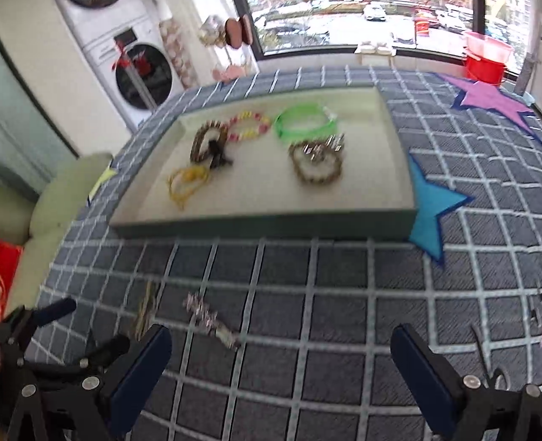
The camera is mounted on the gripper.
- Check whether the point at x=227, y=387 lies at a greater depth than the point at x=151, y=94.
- no
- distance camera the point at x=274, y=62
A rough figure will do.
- 182 centimetres
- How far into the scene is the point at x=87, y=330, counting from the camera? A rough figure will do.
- 20 centimetres
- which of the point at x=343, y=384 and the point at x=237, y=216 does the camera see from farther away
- the point at x=237, y=216
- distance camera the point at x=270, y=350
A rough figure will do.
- 16 centimetres
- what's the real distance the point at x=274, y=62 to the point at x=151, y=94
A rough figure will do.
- 98 centimetres
